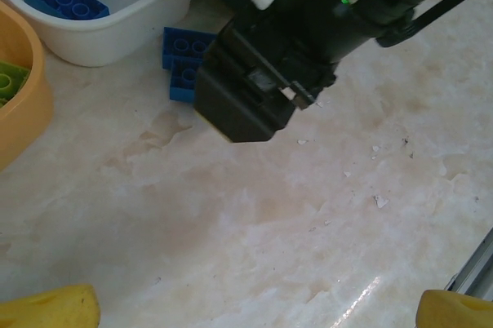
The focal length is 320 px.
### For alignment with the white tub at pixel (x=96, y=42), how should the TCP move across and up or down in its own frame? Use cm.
12.4 centimeters left, 6.4 centimeters up.

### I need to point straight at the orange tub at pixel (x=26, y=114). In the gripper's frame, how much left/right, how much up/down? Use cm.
15.3 centimeters left, 2.3 centimeters up.

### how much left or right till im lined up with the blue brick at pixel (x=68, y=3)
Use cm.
16.5 centimeters left.

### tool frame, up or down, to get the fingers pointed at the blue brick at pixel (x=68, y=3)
Up.

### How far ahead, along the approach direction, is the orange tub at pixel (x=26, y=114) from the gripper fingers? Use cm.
13.8 centimeters.

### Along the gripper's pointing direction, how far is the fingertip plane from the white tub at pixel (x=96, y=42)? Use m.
0.196 meters.

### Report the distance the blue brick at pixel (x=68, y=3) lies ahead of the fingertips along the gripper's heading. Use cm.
24.6 centimeters.

